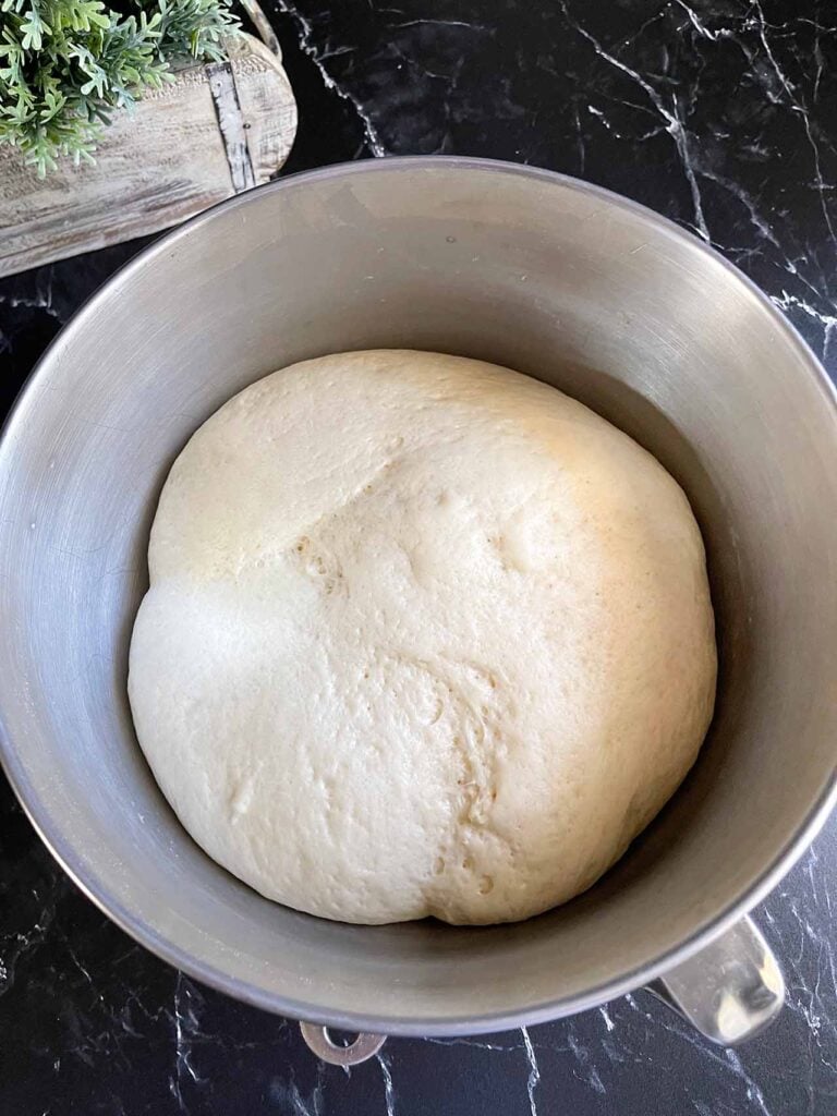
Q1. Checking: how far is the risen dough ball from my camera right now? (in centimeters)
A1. About 46.2 centimetres

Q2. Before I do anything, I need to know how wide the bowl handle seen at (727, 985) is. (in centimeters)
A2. About 3.2 centimetres

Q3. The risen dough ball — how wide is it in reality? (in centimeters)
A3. About 18.5 centimetres

